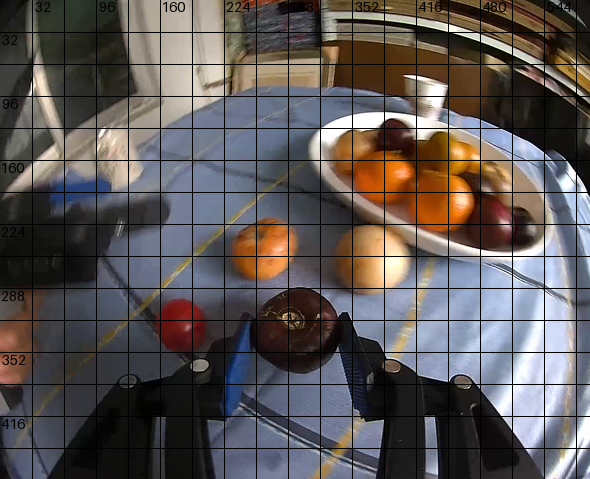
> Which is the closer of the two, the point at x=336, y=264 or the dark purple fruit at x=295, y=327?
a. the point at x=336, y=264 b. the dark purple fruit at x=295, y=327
b.
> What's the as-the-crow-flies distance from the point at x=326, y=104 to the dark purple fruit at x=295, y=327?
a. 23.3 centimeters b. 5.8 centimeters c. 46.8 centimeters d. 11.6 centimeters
c.
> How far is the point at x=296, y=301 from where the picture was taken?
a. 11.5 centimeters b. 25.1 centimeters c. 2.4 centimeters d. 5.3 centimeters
a.
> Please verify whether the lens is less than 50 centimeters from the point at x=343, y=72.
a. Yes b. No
b.
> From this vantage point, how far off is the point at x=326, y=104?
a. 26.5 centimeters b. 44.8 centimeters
b.
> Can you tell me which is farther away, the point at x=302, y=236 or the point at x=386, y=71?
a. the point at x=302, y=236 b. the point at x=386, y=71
b.
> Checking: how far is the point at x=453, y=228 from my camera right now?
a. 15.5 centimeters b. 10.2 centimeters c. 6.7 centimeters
a.
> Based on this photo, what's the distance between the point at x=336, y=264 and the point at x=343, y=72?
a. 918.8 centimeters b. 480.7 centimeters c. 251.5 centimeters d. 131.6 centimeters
d.
